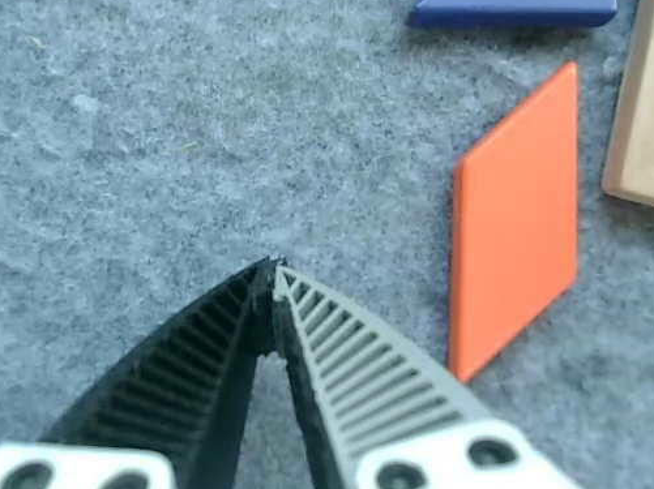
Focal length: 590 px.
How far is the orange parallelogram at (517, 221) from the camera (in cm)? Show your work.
Real span ≈ 2.6 cm
Edge pixels: (453, 219), (577, 223)
Span in pixels = sqrt((577 - 453)^2 + (223 - 219)^2) = 124 px
Distance from the camera = focal length * real span / span in pixels = 590 * 2.6 / 124 = 12.4 cm
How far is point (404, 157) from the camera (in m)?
0.137
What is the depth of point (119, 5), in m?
0.139
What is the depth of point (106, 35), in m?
0.139
